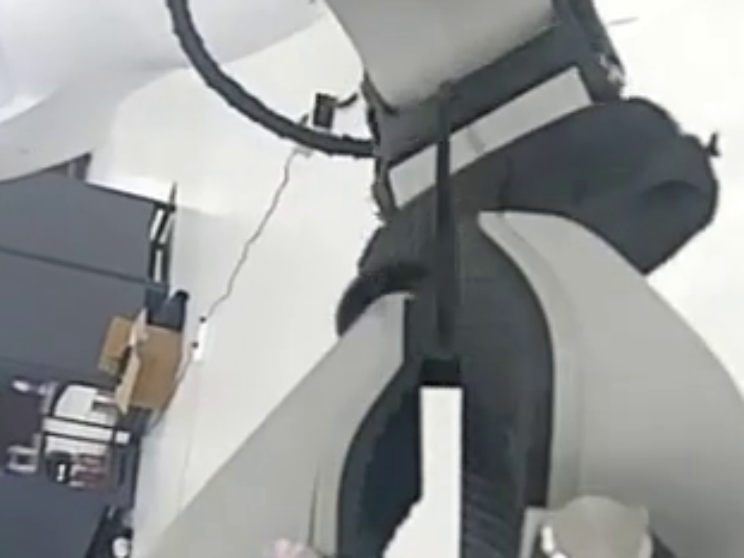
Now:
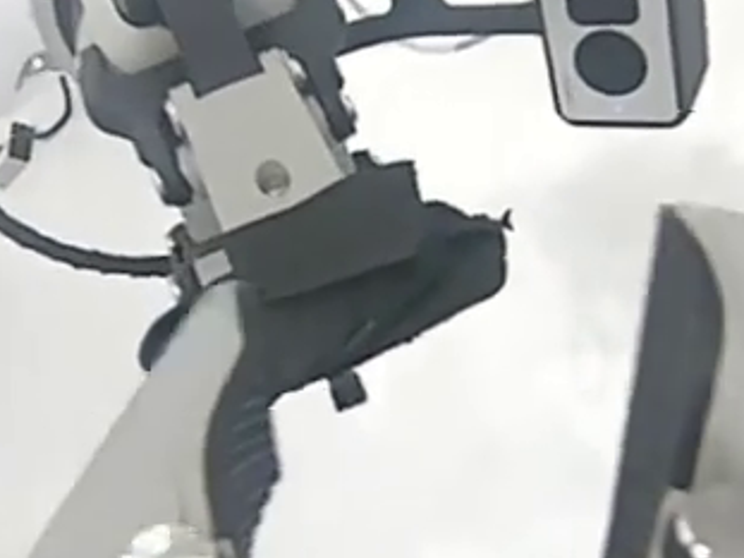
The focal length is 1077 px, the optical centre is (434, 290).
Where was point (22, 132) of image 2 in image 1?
[325, 101]
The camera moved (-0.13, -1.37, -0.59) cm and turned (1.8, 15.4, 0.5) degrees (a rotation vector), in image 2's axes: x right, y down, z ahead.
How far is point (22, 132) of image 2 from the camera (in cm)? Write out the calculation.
Same point in image 1: (325, 101)
Lens distortion: small
With the camera's turn undone = (325, 101) rotated by (-1.8, -15.4, -0.5) degrees = (16, 127)
Shift in x = 16 - 22 = -6 px, too small to triangulate
Estimated depth ~ 335.8 cm
